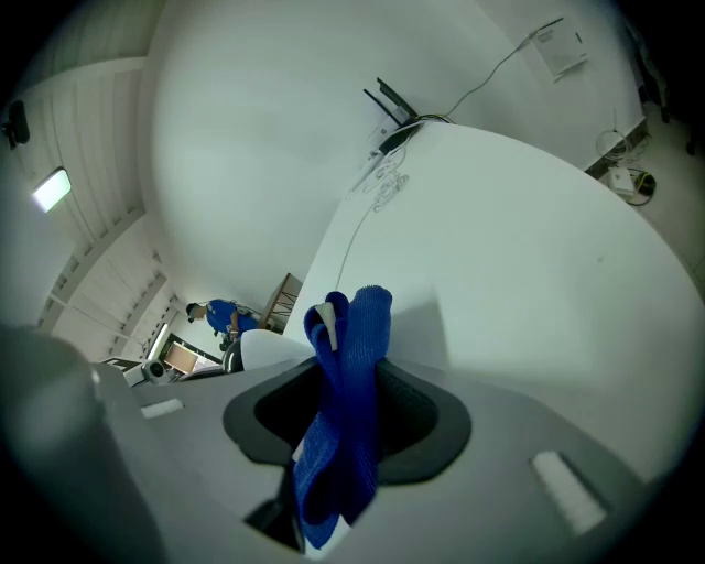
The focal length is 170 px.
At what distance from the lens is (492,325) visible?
0.234 feet

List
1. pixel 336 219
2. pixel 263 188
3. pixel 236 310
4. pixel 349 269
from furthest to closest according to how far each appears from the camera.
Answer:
pixel 236 310 > pixel 263 188 > pixel 336 219 > pixel 349 269

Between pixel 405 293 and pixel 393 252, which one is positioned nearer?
pixel 405 293

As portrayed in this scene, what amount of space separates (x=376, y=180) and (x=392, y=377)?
0.550 m

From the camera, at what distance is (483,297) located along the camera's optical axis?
0.274 ft

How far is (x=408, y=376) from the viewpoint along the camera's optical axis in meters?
0.070

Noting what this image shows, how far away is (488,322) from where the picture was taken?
74 millimetres

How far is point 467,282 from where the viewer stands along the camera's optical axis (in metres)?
0.097

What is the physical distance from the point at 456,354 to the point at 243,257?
1.807m

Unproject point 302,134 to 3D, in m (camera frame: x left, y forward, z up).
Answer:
(0.253, 0.700, 0.753)

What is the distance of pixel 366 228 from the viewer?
318 millimetres

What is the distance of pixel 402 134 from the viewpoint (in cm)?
46.6

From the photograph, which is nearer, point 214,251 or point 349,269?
point 349,269

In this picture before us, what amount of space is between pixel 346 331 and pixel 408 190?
0.253 m

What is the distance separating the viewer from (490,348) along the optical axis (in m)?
0.067

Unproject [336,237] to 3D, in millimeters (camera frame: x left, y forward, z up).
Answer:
(43, 494, 123)

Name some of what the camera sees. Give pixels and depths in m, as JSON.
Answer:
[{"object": "folded blue cloth", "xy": [348, 410], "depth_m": 0.082}]

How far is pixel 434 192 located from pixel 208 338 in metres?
4.995
